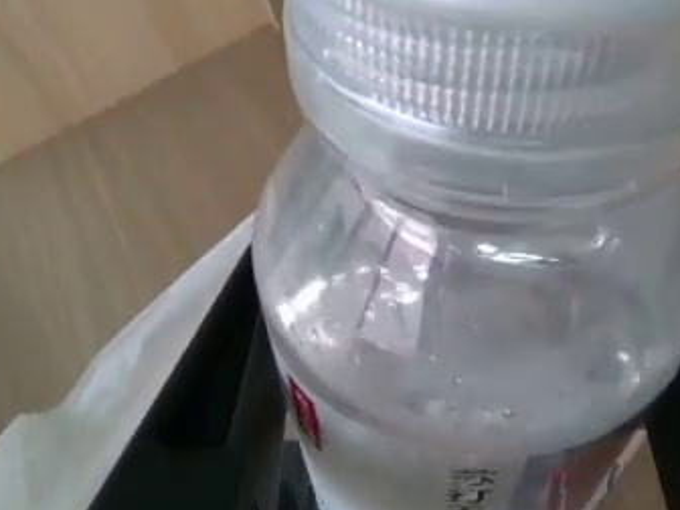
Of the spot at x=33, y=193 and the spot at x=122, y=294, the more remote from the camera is the spot at x=33, y=193.
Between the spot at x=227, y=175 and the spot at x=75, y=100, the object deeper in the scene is the spot at x=75, y=100.
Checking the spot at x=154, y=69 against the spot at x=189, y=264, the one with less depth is the spot at x=189, y=264.
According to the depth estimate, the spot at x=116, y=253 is 46.0 cm from the camera.
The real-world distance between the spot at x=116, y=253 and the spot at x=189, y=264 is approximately 5.8 cm.
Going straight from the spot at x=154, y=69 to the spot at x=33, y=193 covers 14.6 cm.
